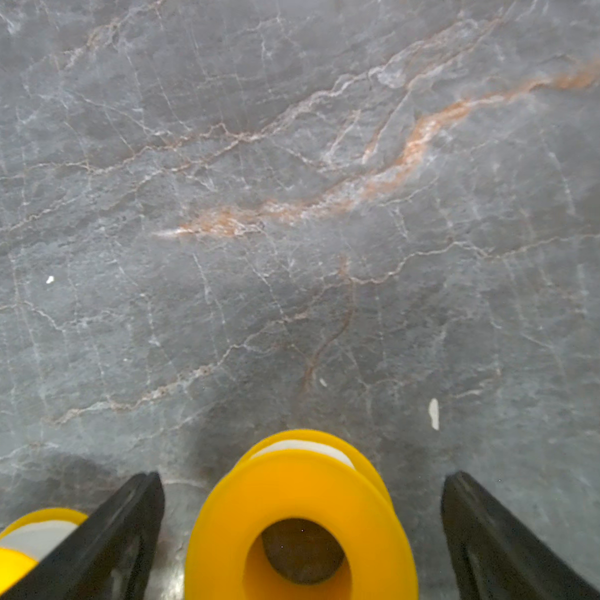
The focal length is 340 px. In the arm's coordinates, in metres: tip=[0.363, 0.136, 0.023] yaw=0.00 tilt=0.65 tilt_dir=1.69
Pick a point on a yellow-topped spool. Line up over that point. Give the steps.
Yellow-topped spool: at (302, 476)
Going straight down, the gripper lands at: (303, 490)
Gap right in the picture ≈ 0.000 m
Gap up in the picture ≈ 0.006 m
Picture right, in the arm's axes = (cos(yaw), sin(yaw)) = (cos(0.00), sin(0.00)) = (1.000, 0.000)
Picture up, in the arm's axes = (-sin(yaw), cos(yaw)) = (0.000, 1.000)
Move = gap right × picture right + gap up × picture up = 0.000 × (1.000, 0.000) + 0.006 × (0.000, 1.000) = (0.000, 0.006) m
New position = tip + move = (0.363, 0.136) + (0.000, 0.006) = (0.363, 0.142) m
Length of the move = √(0.000² + 0.006²) = 0.006 m
Lined up already (within 0.02 m)? 0.006 < 0.02, so yes
